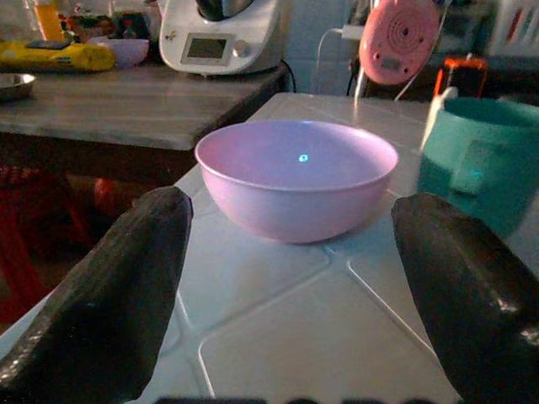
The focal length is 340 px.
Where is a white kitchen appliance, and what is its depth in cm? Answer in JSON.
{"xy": [221, 34], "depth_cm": 81.2}
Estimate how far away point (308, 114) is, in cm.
58.4
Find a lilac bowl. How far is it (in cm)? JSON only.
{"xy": [296, 177], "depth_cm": 30.3}
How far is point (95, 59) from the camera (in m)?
0.867
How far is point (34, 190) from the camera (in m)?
0.919
